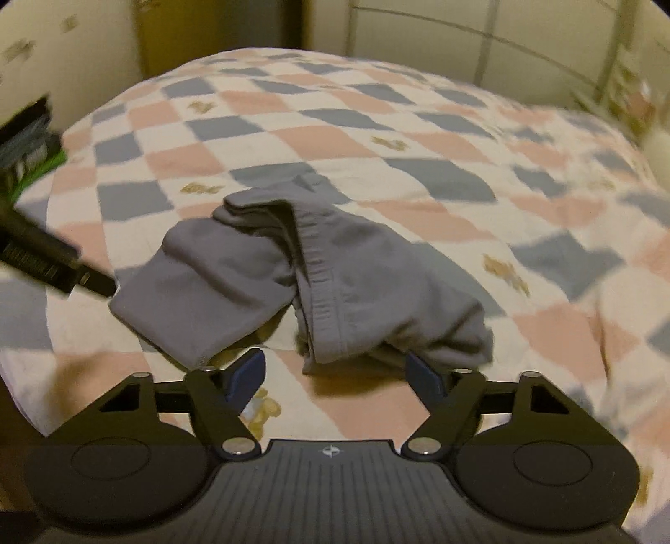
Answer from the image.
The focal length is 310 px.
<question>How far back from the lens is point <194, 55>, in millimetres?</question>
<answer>Point <194, 55> sits about 1692 mm away.</answer>
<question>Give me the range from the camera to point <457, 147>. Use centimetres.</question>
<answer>It's about 57.9 cm away.</answer>
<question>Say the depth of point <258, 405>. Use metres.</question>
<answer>Its depth is about 0.255 m.</answer>
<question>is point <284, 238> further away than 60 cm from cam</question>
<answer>No</answer>
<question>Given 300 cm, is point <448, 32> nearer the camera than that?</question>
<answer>Yes</answer>
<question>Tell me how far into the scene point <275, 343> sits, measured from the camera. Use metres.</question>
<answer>Roughly 0.302 m.</answer>
